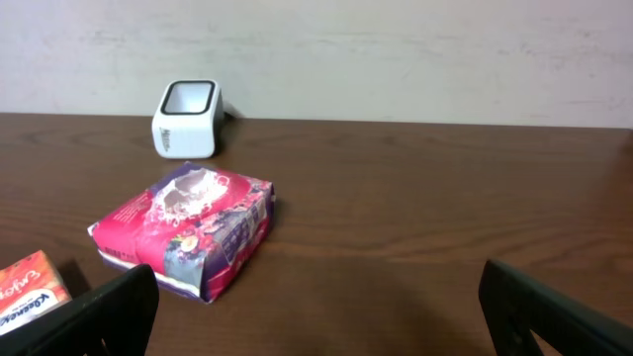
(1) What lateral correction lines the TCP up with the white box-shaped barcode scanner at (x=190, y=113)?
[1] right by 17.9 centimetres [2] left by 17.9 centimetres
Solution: [2] left by 17.9 centimetres
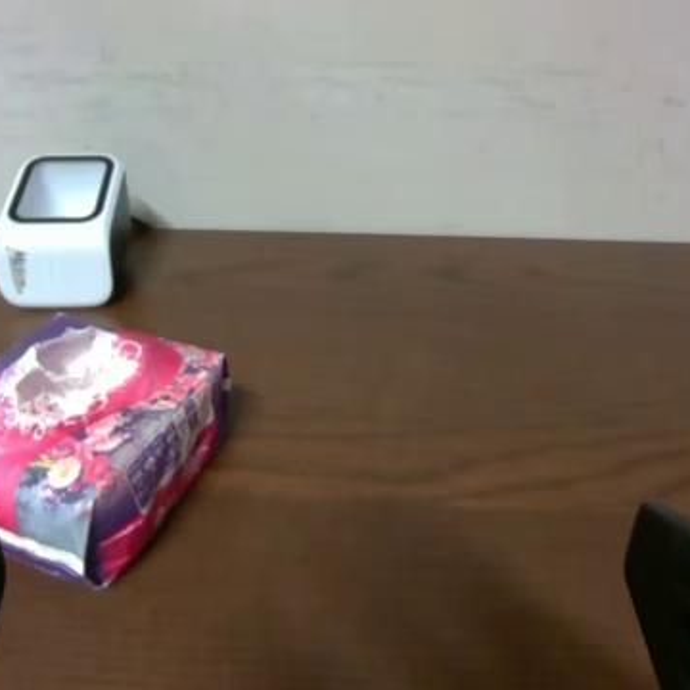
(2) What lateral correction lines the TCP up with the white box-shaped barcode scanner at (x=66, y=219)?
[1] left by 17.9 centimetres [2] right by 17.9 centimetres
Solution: [1] left by 17.9 centimetres
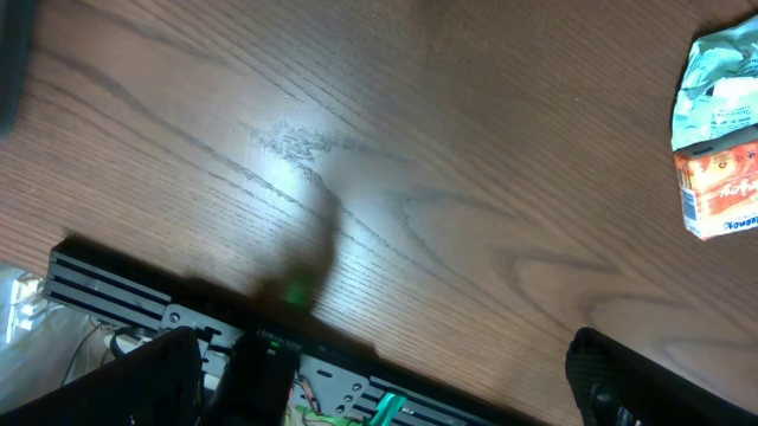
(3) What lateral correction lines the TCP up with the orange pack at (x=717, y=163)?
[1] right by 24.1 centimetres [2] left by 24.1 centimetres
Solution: [1] right by 24.1 centimetres
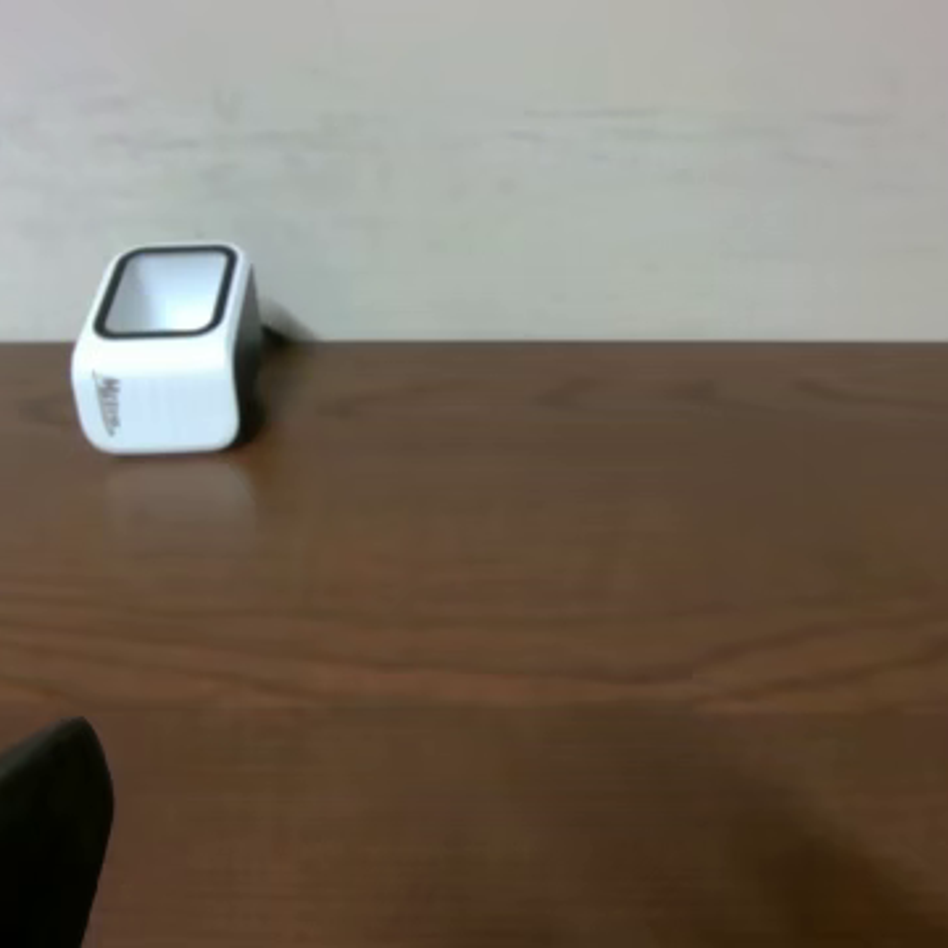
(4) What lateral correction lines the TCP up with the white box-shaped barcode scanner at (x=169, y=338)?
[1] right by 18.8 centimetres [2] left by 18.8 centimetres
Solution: [2] left by 18.8 centimetres
